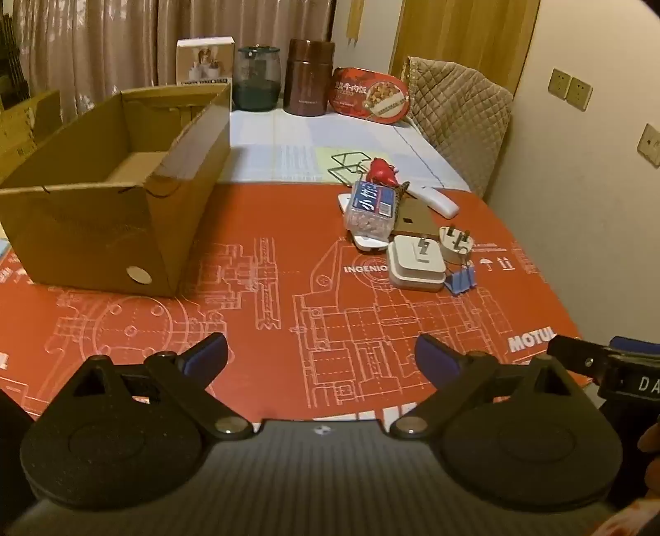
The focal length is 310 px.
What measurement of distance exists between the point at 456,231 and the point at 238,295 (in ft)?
0.949

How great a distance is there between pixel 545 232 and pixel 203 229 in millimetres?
979

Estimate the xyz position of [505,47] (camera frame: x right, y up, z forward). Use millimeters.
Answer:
(601, 705, 689)

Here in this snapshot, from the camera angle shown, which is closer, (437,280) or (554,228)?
(437,280)

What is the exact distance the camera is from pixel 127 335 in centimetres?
23.9

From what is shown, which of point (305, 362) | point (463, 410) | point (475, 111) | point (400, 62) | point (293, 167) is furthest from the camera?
point (475, 111)

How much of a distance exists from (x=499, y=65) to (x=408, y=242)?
0.892 m

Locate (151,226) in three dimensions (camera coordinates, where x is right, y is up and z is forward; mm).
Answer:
(-134, 28, 215)

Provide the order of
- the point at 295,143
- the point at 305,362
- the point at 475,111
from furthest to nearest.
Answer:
the point at 475,111
the point at 295,143
the point at 305,362

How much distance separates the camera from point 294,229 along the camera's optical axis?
0.379 meters

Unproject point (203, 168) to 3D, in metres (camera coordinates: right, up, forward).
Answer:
(-0.146, 0.116, 0.349)

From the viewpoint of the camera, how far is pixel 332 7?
3.722ft

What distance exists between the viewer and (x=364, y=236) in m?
0.360

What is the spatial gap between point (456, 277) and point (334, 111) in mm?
598

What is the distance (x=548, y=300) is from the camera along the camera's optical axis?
0.338 meters

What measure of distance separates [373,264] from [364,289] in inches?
1.70

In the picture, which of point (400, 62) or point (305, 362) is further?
point (400, 62)

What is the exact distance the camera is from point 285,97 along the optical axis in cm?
68.0

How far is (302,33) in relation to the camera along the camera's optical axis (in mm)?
1281

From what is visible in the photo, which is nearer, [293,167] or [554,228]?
[293,167]

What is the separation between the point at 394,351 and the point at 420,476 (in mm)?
233

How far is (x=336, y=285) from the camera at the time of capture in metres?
0.320

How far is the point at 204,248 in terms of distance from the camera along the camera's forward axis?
0.336 metres
